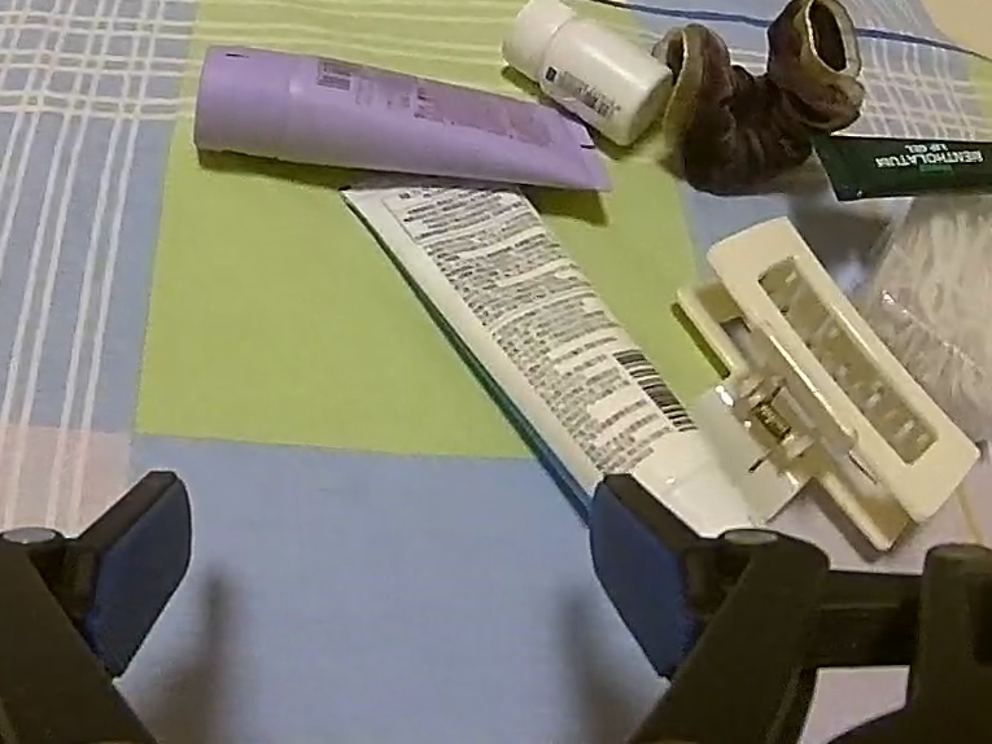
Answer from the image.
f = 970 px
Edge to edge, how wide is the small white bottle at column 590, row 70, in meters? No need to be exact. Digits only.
0.03
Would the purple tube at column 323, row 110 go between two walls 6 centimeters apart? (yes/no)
yes
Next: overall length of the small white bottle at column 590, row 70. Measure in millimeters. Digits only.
51
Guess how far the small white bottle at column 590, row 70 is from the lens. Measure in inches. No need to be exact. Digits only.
11
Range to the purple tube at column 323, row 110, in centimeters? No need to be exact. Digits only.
24
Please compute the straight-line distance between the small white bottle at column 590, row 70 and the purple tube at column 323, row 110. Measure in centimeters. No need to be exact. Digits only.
8
